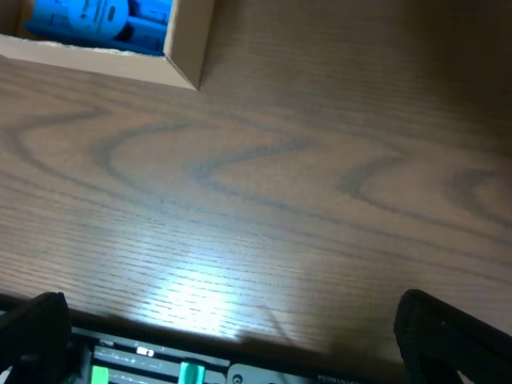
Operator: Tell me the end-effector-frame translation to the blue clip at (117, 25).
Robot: It's 9.7cm left, 7.8cm up and 25.4cm forward.
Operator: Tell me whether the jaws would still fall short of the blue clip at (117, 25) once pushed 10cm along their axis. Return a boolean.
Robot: true
